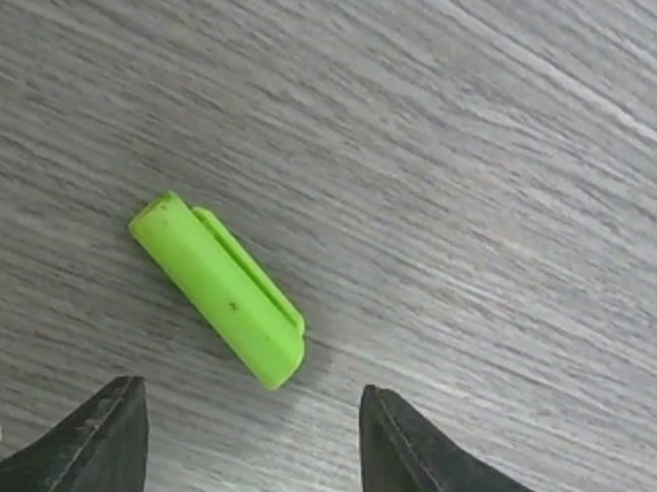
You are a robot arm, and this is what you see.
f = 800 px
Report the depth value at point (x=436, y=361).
About 169 mm
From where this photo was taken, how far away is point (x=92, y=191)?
About 143 mm
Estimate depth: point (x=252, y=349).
About 147 mm
